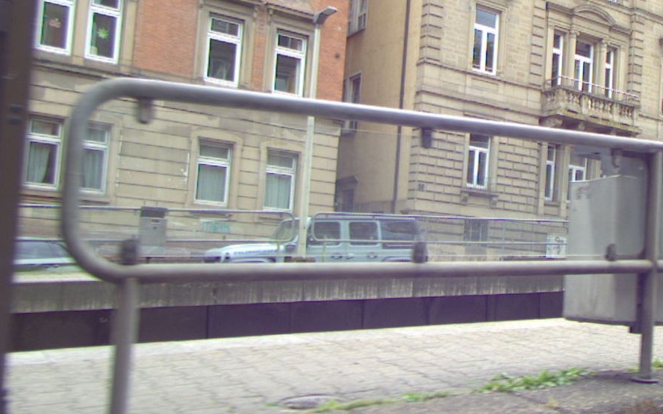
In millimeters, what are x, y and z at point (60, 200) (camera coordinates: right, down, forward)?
(-627, -15, 1876)

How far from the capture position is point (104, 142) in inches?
77.4

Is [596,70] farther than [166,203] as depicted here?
Yes

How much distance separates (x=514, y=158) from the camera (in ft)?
83.0

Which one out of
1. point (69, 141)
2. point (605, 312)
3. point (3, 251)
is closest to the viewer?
point (3, 251)

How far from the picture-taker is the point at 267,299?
11.0 meters

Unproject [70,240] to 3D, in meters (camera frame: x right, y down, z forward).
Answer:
(-0.60, 0.08, 1.88)

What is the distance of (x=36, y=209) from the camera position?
183cm

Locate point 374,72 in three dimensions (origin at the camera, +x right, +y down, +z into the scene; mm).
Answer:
(1650, -4654, 26759)

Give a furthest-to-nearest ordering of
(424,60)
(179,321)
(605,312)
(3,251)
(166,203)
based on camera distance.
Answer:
1. (424,60)
2. (166,203)
3. (179,321)
4. (605,312)
5. (3,251)

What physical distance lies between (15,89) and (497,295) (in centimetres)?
1155

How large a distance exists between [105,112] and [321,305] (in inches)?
378

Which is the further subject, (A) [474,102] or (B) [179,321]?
(A) [474,102]

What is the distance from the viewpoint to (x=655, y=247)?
9.05ft

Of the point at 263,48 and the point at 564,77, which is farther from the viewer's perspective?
the point at 564,77

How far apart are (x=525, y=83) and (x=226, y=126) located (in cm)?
1093

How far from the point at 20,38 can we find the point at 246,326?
9222 millimetres

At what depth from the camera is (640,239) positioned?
2690 millimetres

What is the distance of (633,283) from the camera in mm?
2663

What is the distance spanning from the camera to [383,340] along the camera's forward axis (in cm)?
1165

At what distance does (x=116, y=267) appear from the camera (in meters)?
1.89

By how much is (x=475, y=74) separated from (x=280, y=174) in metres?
7.67

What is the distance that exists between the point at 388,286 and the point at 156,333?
3.26 metres
